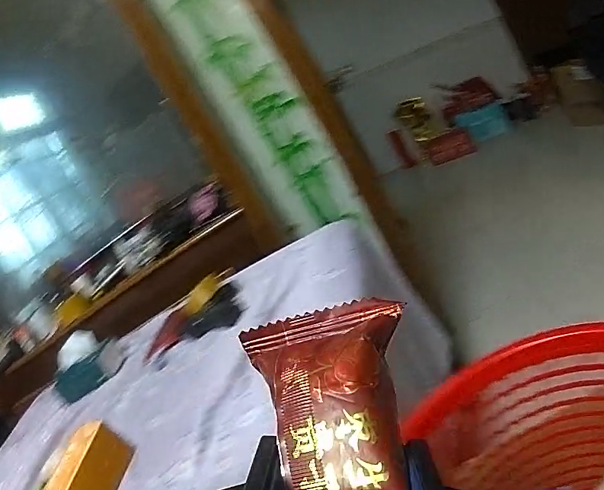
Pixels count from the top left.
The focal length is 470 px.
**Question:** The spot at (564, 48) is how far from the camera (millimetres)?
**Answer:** 3791 mm from the camera.

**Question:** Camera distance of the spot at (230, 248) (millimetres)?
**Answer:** About 1120 mm from the camera.

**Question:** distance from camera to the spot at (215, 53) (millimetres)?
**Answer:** It's 1123 mm away.

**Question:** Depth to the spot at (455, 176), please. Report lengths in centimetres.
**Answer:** Somewhere near 343.8 cm.

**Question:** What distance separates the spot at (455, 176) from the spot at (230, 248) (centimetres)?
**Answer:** Roughly 272.7 cm in a straight line.

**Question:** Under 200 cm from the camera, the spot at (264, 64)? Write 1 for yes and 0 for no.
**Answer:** 1

